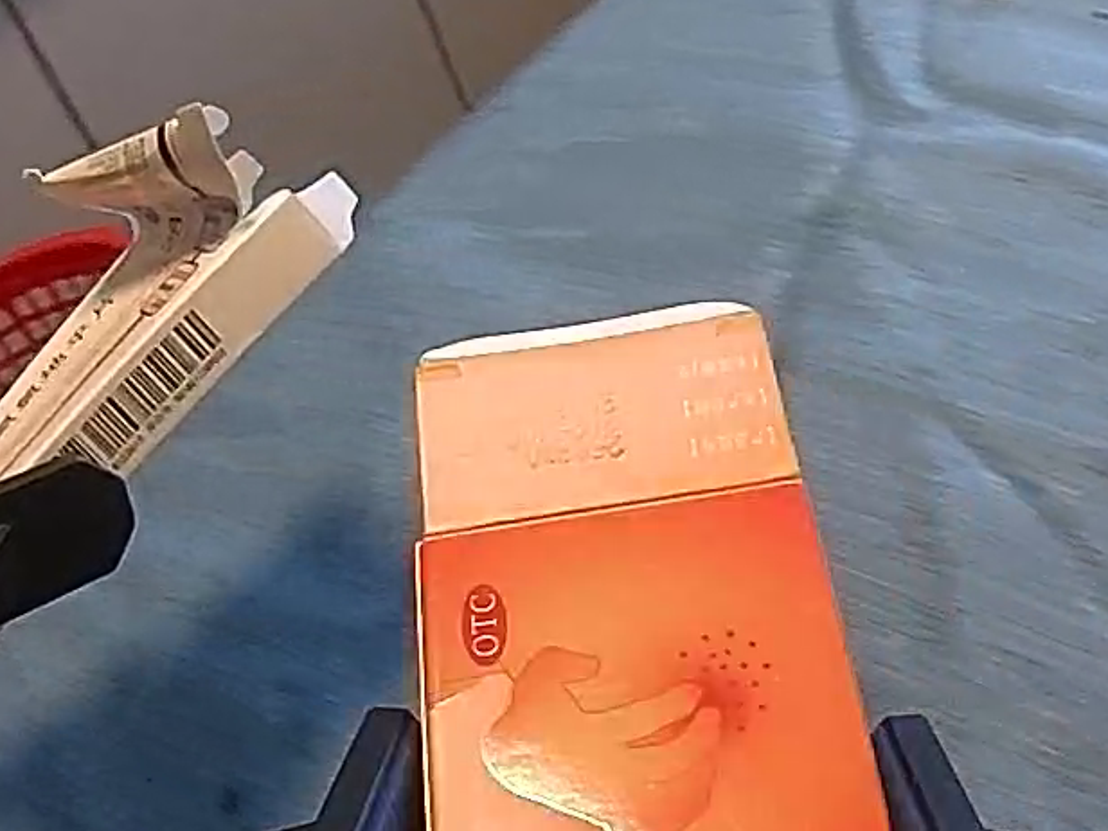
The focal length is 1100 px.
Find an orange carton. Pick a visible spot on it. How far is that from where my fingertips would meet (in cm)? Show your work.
Where the fingertips would meet: at (646, 752), depth ≈ 12.9 cm
Orange carton: at (643, 632), depth ≈ 11.6 cm
Ahead = object depth - fingertip depth = 11.6 - 12.9 = -1.3 cm
Right of the fingertips ≈ 0.0 cm
Down from the fingertips ≈ -1.7 cm
Total distance = sqrt(ahead^2 + right^2 + down^2) = sqrt((-1.3)^2 + 0.0^2 + (-1.7)^2) = 2.1 cm
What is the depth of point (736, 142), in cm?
31.0
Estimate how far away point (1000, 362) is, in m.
0.232
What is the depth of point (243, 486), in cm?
26.2
